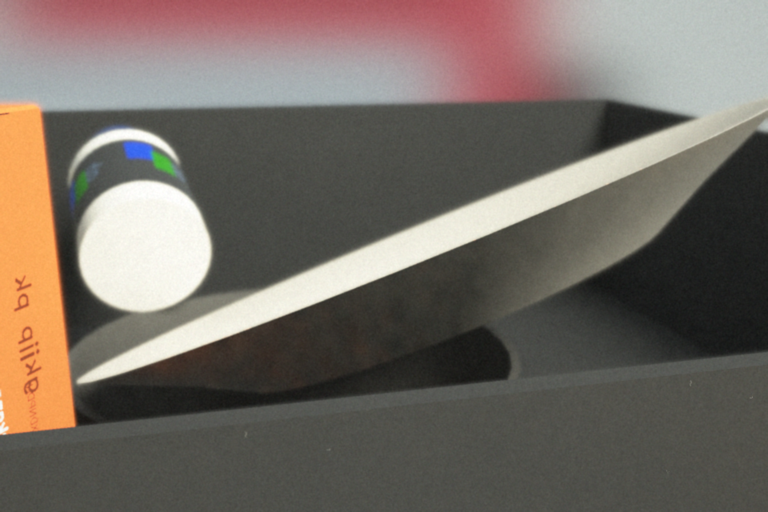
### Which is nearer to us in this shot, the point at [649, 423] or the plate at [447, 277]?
The point at [649, 423]

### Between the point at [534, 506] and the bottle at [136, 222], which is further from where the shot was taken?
The bottle at [136, 222]

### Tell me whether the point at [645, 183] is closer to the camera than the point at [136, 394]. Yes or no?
Yes

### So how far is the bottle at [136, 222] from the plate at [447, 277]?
Approx. 0.186 meters

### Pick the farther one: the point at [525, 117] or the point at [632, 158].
The point at [525, 117]

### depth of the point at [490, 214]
Approx. 0.412 meters

